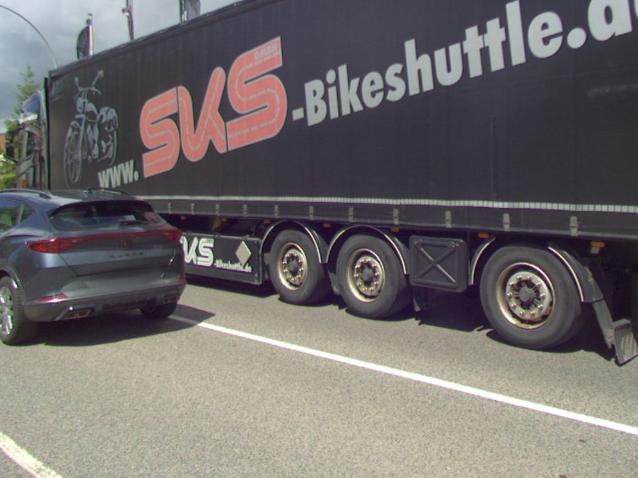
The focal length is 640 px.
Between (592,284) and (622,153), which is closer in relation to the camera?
(622,153)

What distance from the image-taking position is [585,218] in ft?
17.6

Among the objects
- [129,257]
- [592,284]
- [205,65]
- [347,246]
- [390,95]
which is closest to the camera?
[592,284]

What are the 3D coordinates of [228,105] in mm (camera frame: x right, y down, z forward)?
(-1290, -1847, 9014)

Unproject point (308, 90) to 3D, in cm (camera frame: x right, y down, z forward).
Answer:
(-12, -176, 764)

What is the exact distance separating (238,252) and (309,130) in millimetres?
2059

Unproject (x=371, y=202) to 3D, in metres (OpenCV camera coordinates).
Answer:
(0.58, -0.39, 7.02)

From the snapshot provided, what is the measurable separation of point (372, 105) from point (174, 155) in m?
4.25

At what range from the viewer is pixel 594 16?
16.8ft

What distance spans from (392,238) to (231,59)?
3.60 m

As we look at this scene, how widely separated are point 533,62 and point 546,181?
1.02 metres

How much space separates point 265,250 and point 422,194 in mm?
2865

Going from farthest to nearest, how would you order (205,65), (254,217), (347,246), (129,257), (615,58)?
1. (205,65)
2. (254,217)
3. (347,246)
4. (129,257)
5. (615,58)

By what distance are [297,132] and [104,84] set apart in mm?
5485

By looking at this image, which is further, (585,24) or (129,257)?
(129,257)

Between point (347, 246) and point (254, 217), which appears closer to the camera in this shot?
point (347, 246)

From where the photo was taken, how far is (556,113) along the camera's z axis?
5371 mm

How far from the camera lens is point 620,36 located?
16.3 ft

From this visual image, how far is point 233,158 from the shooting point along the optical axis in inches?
352

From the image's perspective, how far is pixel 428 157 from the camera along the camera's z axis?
6.42m

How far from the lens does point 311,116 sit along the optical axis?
764cm

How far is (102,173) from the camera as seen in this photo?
1197cm

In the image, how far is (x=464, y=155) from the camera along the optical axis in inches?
240
